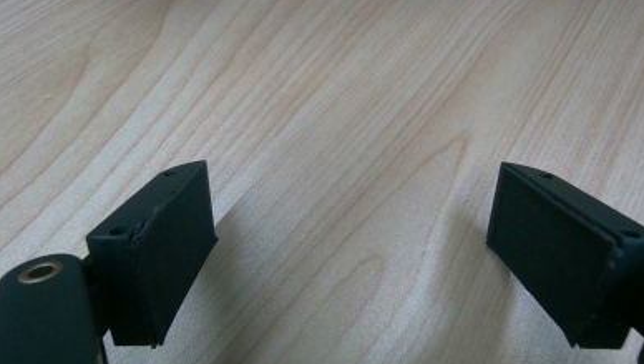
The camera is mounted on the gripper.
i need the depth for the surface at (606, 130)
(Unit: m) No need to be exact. Close to 0.12 meters.
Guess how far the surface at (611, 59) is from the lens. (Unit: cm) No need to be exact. Roughly 13 centimeters from the viewpoint.
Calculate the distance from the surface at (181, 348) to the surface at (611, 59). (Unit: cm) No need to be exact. Somewhere around 17 centimeters.
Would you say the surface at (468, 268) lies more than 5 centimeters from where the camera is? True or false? true
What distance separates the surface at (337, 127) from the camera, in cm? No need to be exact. Roughly 12 centimeters.
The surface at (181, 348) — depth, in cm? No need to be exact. Maybe 9 centimeters.
